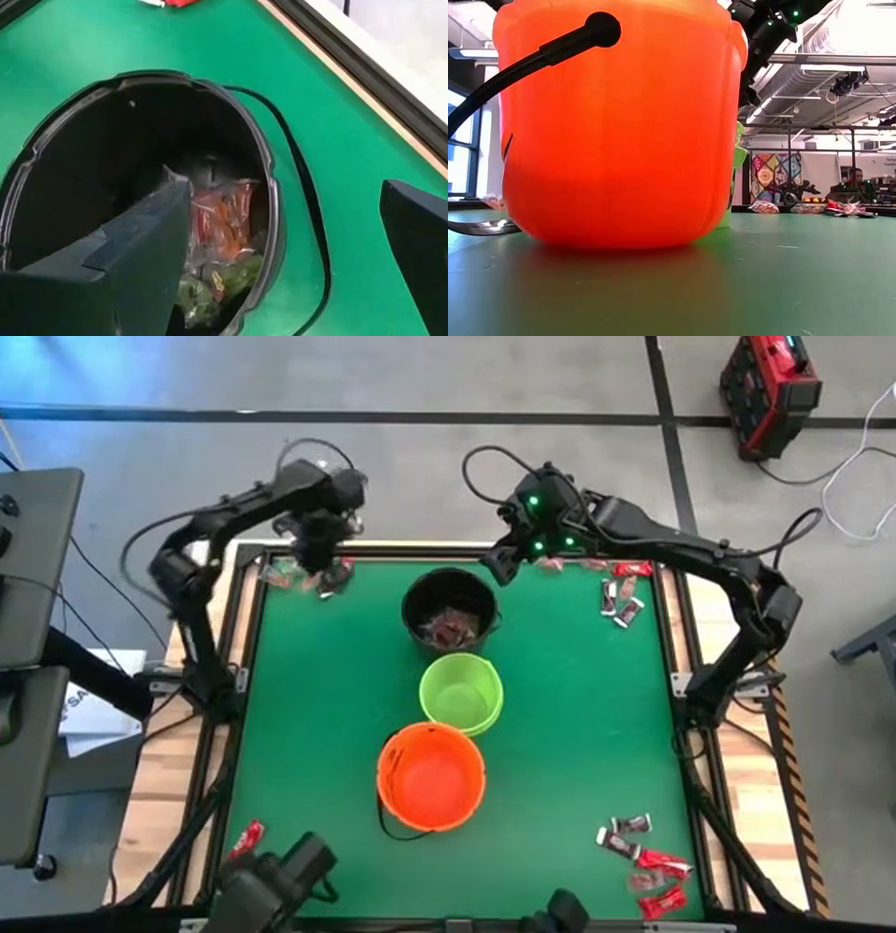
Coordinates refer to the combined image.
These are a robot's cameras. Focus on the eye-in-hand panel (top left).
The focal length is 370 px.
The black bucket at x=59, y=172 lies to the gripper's left.
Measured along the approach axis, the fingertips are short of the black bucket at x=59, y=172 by 5 inches.
